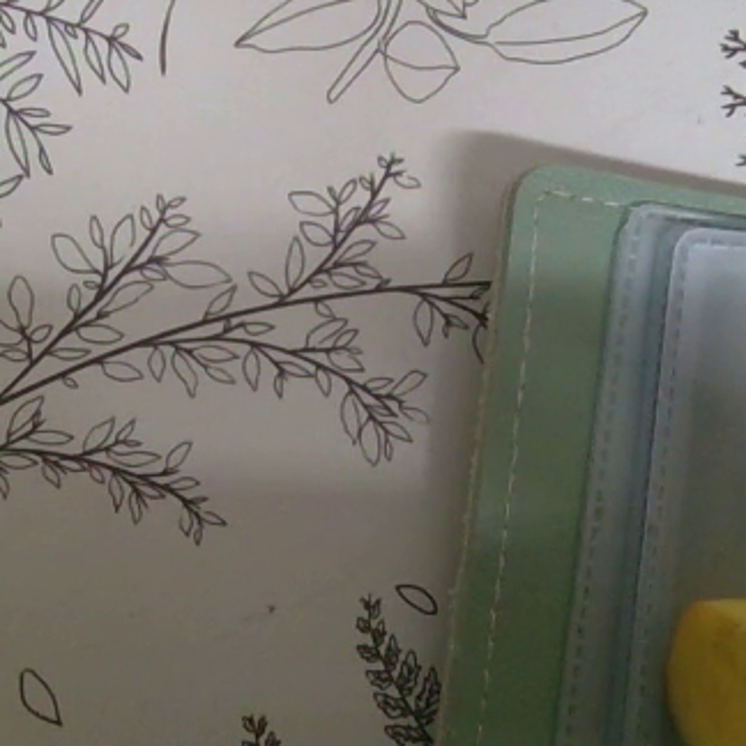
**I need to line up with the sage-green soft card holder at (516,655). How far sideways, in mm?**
Roughly 24mm right for the sage-green soft card holder at (516,655).

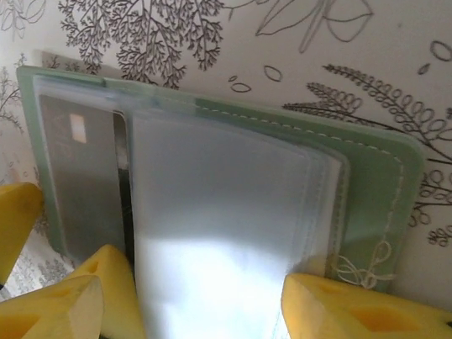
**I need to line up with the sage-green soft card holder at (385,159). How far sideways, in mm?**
Roughly 41mm right for the sage-green soft card holder at (385,159).

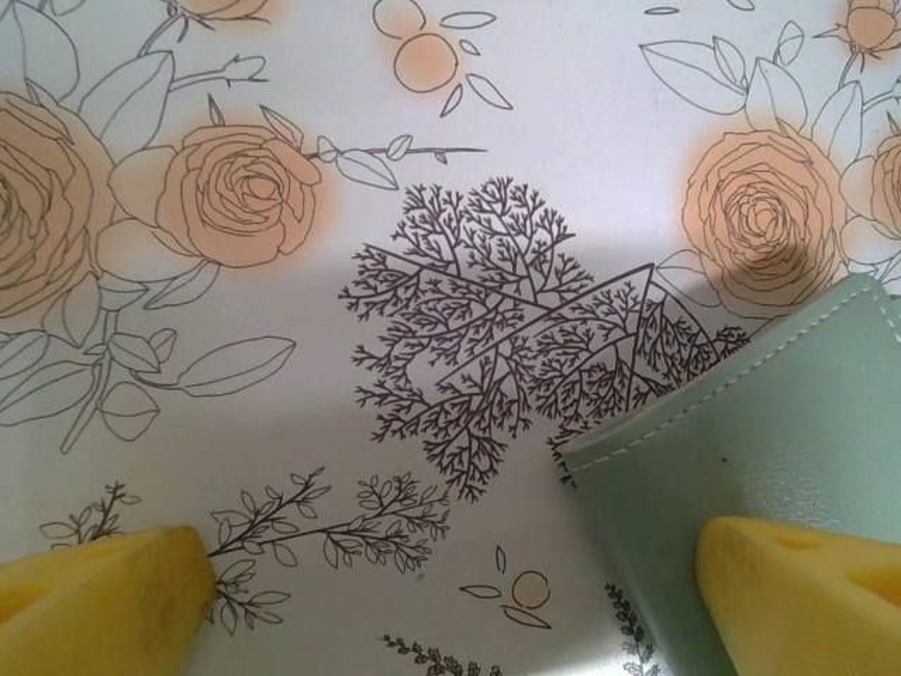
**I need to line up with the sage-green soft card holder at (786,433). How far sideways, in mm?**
Roughly 56mm right for the sage-green soft card holder at (786,433).

